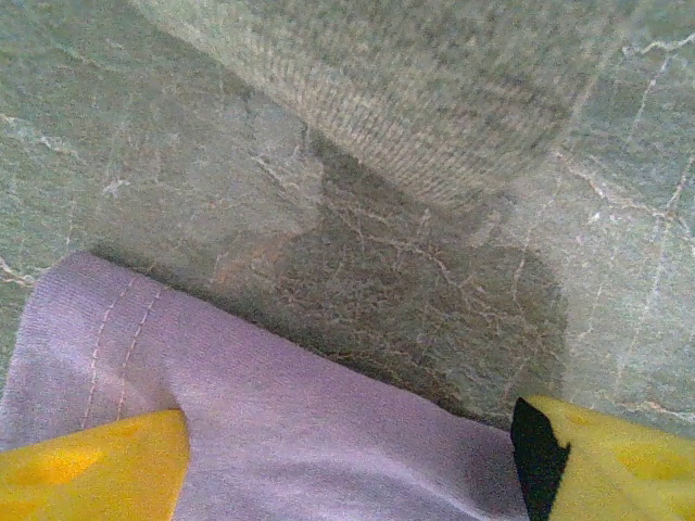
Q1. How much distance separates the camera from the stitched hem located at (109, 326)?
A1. The range from the camera to the stitched hem located at (109, 326) is 0.085 m.

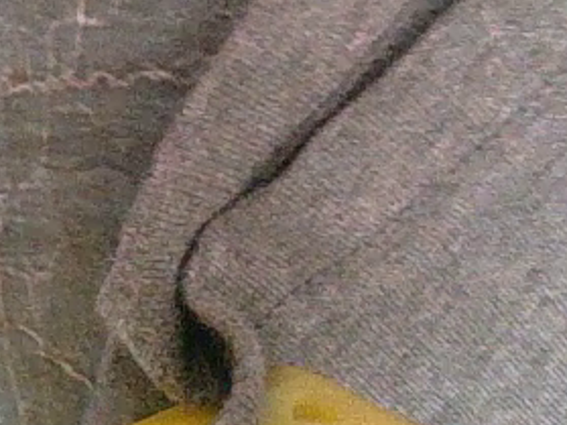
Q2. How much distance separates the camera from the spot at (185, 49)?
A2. The range from the camera to the spot at (185, 49) is 0.083 m.

